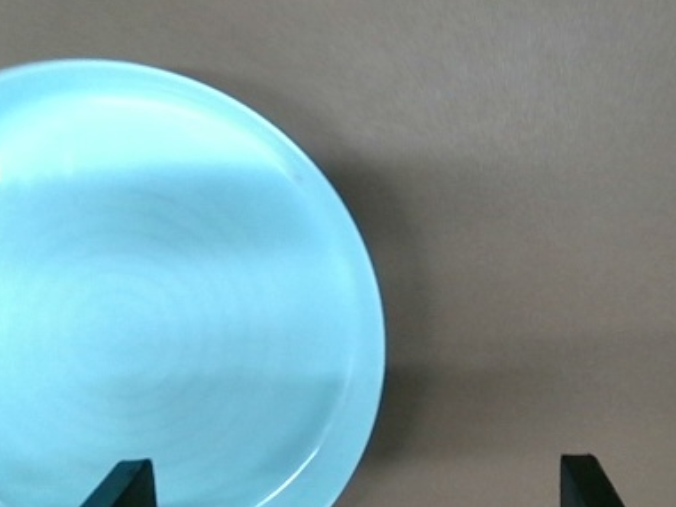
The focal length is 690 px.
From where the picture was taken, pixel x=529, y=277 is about 0.240m away.
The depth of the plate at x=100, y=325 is 0.251m.
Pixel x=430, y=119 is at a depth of 0.233m.
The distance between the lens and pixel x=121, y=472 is 0.147m.
